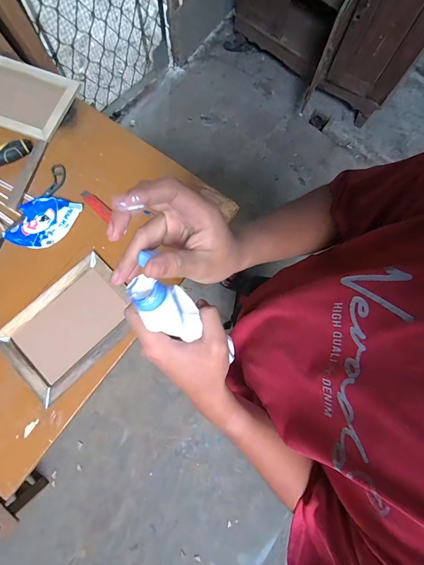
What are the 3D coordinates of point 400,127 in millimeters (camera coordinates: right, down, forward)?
(1110, -918, 1763)

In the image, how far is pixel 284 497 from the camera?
400mm

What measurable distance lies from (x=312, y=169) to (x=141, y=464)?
1.737 metres

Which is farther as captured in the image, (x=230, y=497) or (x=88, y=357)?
(x=230, y=497)

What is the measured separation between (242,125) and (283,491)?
5.842 ft

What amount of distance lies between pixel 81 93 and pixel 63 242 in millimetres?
1170

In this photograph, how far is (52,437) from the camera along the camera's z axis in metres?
0.651

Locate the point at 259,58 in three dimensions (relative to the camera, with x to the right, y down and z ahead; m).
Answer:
(0.286, -1.345, 1.752)

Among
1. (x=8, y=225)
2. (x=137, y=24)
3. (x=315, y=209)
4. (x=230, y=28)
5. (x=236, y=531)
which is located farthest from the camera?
(x=230, y=28)

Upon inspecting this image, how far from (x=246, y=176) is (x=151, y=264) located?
5.208 ft

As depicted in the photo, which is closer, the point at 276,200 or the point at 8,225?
the point at 8,225

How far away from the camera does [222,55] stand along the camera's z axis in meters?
1.838

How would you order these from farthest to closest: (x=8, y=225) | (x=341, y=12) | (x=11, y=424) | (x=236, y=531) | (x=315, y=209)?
1. (x=236, y=531)
2. (x=341, y=12)
3. (x=8, y=225)
4. (x=11, y=424)
5. (x=315, y=209)

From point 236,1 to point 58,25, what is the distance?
3.425 ft

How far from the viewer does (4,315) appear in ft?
2.313

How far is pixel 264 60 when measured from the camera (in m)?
1.733

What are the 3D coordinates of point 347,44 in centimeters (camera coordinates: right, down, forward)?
(61.8, -109.0, 134.2)

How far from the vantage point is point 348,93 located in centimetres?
157.7

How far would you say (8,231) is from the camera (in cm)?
70.8

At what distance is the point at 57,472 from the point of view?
1.318 meters

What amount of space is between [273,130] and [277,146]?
0.363 ft

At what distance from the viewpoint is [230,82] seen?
1.769 metres

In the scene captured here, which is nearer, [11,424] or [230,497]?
[11,424]
